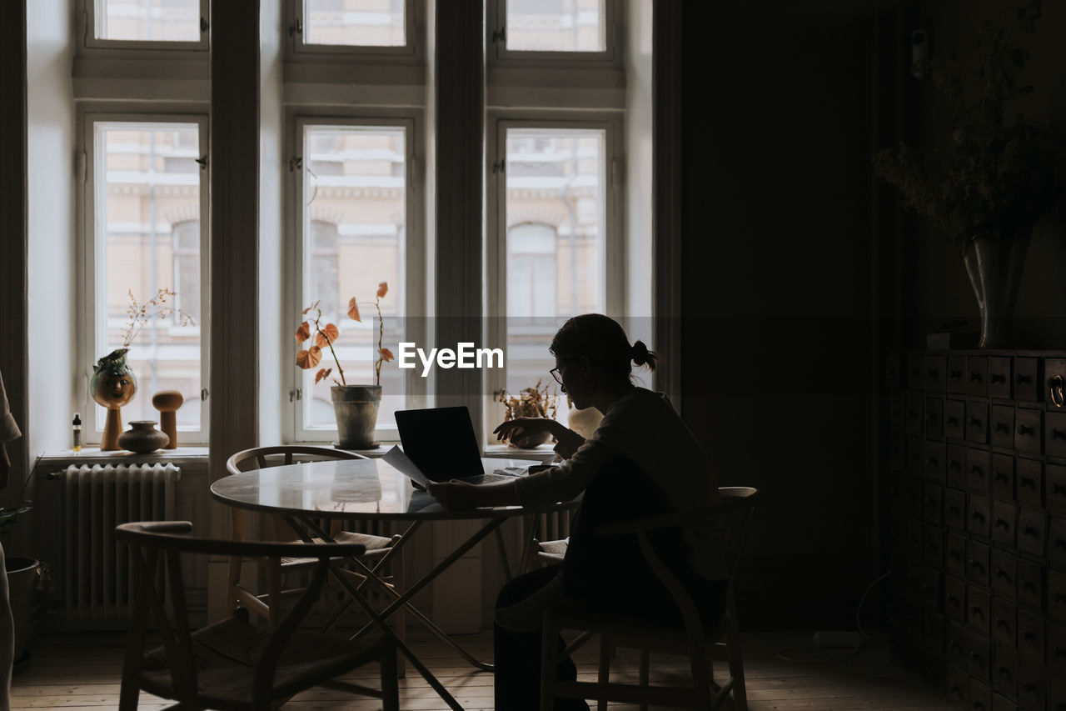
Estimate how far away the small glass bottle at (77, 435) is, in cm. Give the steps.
Edges: (77, 412), (76, 452)
Real size ≈ 17.9 cm
Apparent size = √((77 − 76)² + (452 − 412)²) = 40 px
Focal length ≈ 870 px
Distance from the camera = focal length × real size / apparent size = 870 × 17.9 / 40 = 389.3 cm
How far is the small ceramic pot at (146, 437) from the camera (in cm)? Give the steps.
Edges: (117, 438), (169, 437)
Real size ≈ 22.8 cm
Apparent size = √((169 − 117)² + (438 − 437)²) = 52 px
Distance from the camera = focal length × real size / apparent size = 870 × 22.8 / 52 = 381.5 cm
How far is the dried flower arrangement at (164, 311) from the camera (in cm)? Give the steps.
Edges: (126, 323), (197, 323)
Real size ≈ 34.2 cm
Apparent size = 197 − 126 = 71 px
Distance from the camera = focal length × real size / apparent size = 870 × 34.2 / 71 = 419.1 cm
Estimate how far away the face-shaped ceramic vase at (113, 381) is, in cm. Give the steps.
Edges: (116, 349), (116, 407)
Real size ≈ 26.3 cm
Apparent size = 407 − 349 = 58 px
Distance from the camera = focal length × real size / apparent size = 870 × 26.3 / 58 = 394.5 cm
